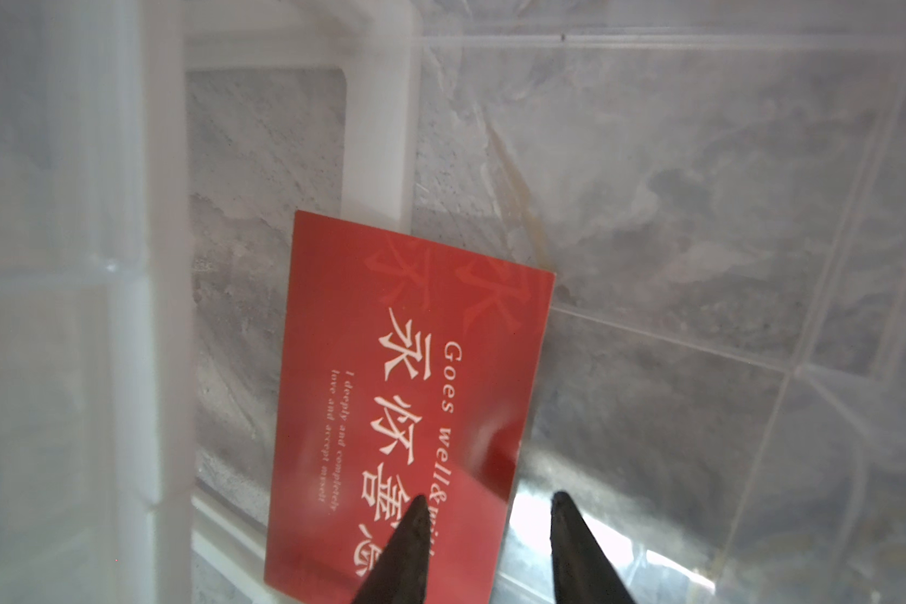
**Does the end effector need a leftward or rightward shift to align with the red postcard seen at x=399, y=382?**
left

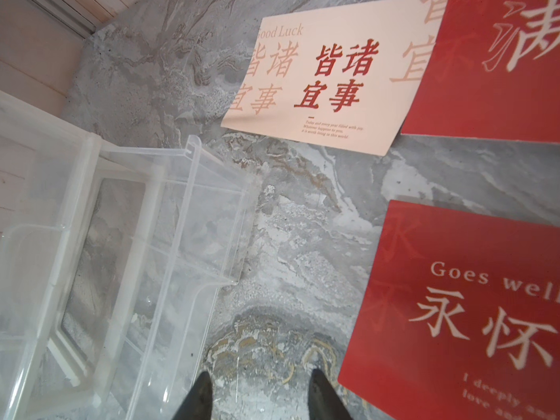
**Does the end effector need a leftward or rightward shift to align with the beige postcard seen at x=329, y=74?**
right

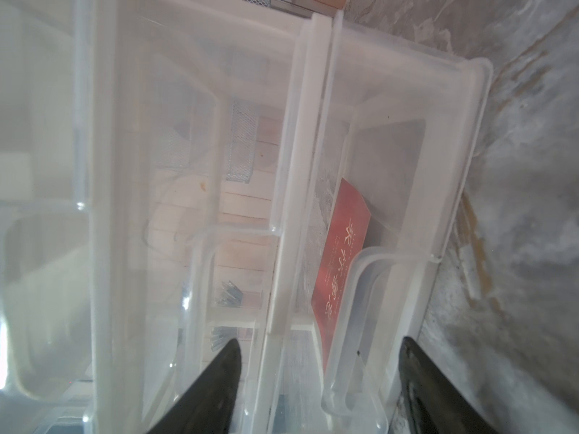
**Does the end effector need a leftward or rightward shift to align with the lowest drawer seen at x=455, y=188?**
right

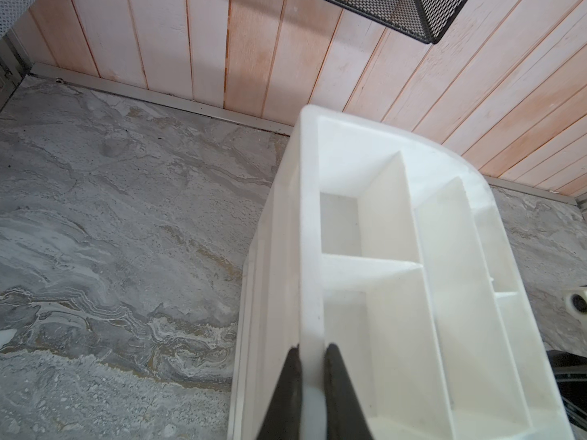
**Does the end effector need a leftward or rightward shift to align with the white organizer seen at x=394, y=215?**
right

